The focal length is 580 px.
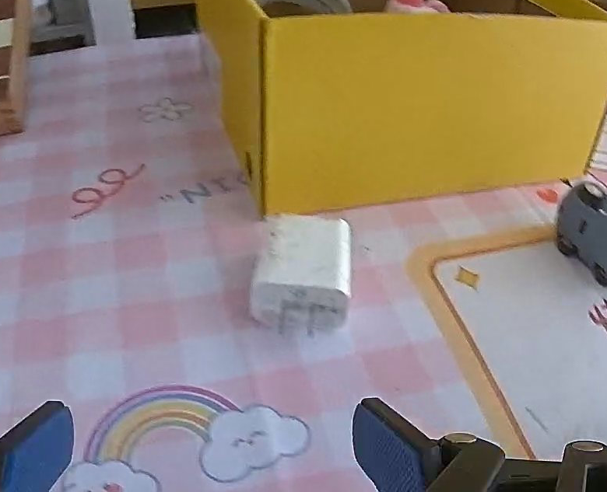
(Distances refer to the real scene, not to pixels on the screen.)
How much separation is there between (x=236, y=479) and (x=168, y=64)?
0.386m

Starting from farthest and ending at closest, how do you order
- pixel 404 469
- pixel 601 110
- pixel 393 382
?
pixel 601 110, pixel 393 382, pixel 404 469

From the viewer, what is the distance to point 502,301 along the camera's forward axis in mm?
291

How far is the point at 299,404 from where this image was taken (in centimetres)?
23.9

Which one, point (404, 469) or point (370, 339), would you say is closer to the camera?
point (404, 469)

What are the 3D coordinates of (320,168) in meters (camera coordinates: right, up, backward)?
(0.009, 0.042, -0.313)

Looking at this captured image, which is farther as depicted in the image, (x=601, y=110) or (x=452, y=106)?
(x=601, y=110)

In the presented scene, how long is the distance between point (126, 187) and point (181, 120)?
8.9 cm

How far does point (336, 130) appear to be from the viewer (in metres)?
0.299

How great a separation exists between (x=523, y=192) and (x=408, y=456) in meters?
0.297

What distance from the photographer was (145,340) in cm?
25.9

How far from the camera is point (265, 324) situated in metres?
0.270

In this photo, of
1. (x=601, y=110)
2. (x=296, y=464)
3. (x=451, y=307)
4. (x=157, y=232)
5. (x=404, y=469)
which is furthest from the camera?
(x=601, y=110)

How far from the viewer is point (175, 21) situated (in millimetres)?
572

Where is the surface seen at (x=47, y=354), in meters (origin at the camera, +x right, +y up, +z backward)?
(-0.118, -0.051, -0.247)

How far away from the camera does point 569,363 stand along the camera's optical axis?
261mm

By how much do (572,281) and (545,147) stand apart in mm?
96

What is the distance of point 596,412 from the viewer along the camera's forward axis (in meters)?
0.240

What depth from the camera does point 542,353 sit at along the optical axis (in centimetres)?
26.6

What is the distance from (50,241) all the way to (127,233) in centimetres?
4.5

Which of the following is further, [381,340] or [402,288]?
[402,288]

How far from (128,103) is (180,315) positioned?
22.8cm

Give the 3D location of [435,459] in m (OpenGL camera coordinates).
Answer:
(0.026, -0.040, -0.102)
